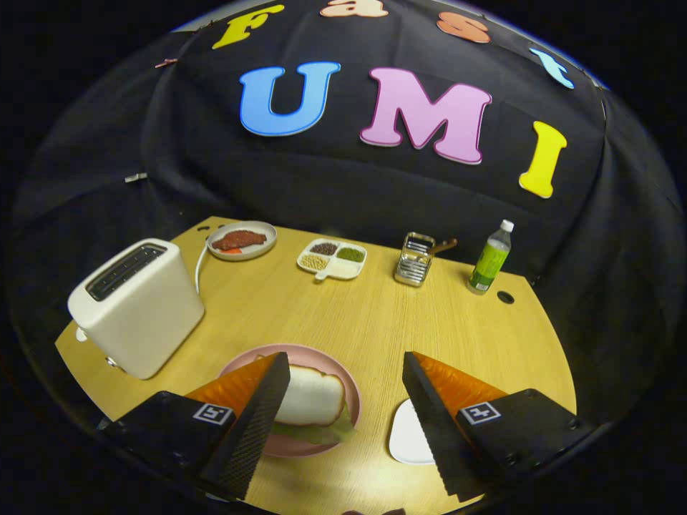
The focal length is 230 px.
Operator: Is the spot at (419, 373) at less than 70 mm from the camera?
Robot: No
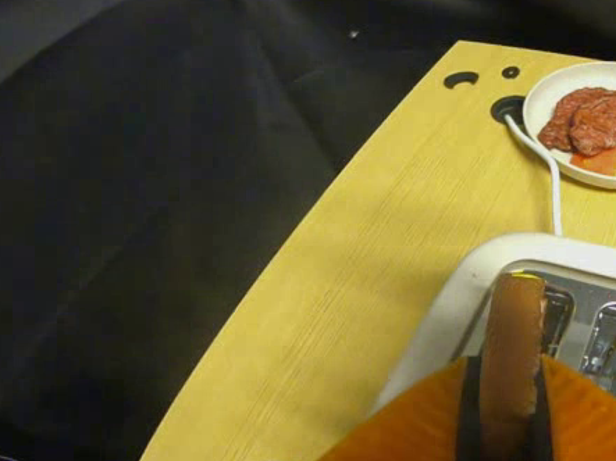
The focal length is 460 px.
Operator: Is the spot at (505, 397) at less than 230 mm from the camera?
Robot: Yes
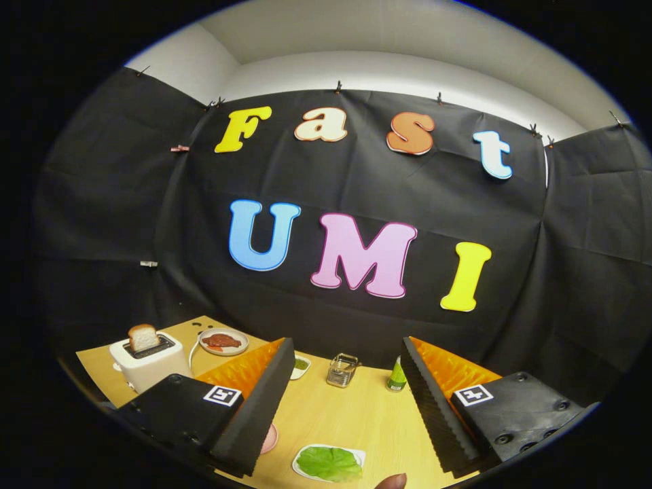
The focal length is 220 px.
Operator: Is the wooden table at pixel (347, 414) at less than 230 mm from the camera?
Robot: No
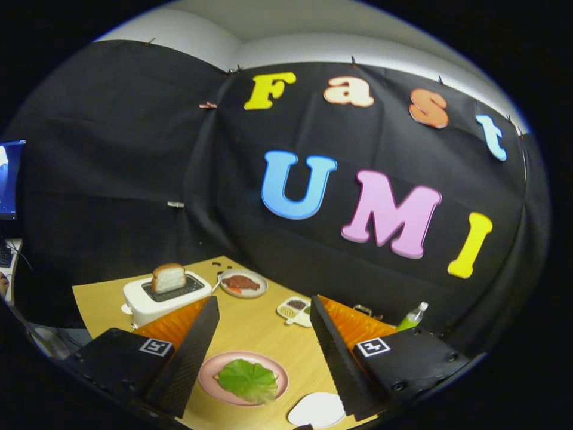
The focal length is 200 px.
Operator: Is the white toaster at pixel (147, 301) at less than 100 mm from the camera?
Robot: No
